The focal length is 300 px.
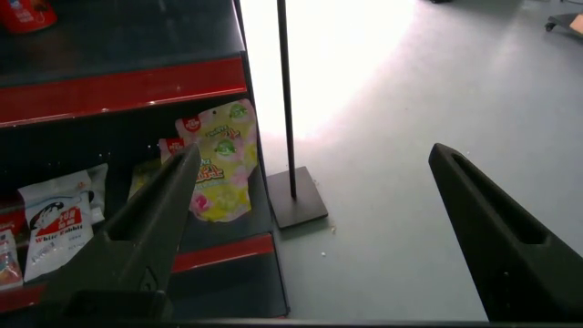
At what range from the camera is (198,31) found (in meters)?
0.393

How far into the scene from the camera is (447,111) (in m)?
1.726

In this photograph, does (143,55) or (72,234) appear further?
(72,234)

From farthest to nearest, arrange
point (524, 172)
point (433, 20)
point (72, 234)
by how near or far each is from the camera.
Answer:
point (433, 20), point (524, 172), point (72, 234)

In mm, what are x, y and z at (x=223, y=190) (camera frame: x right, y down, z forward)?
(-137, 54, 623)

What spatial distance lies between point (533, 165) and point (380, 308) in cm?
111.0

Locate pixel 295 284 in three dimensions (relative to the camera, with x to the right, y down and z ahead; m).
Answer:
(0.022, 0.446, 1.116)

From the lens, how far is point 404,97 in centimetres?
180.1

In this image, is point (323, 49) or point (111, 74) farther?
point (323, 49)

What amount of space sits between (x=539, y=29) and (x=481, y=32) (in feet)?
1.423

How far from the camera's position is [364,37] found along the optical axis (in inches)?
87.94

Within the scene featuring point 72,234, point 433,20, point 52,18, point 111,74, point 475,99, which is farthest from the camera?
point 433,20

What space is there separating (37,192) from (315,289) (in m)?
0.890

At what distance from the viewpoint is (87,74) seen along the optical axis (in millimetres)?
325

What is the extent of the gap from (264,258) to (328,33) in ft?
6.128

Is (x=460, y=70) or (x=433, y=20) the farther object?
(x=433, y=20)

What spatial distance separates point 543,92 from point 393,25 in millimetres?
1118

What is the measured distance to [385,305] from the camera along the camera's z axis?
42.25 inches

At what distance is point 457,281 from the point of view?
1120 mm

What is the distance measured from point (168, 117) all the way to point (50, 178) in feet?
1.212

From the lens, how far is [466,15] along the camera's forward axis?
7.992ft

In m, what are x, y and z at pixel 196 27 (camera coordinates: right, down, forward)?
(-0.127, -0.187, 0.404)

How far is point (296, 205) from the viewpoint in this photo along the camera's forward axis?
1276 millimetres
